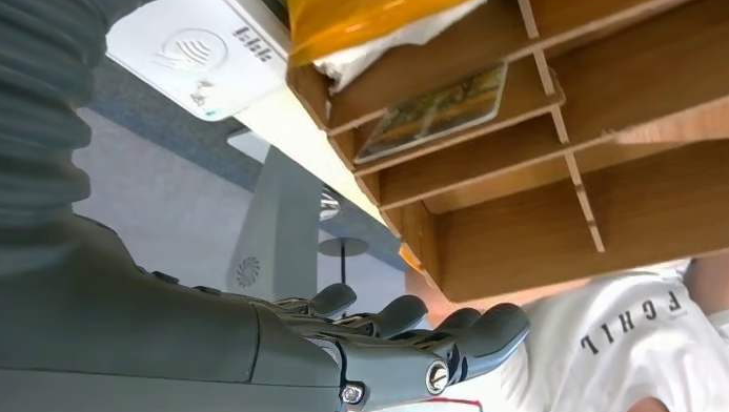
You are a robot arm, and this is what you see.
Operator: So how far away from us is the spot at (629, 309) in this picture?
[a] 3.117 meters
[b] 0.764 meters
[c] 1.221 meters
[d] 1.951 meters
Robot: b
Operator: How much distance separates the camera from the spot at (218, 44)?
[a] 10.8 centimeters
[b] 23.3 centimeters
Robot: b
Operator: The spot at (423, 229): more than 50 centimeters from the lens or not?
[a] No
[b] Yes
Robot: a
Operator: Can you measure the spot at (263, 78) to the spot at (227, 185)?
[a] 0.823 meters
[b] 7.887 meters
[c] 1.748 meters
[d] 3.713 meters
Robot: c
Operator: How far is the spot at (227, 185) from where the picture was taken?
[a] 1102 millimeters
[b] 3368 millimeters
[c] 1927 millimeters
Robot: c
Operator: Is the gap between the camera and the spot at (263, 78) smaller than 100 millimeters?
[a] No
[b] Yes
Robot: a
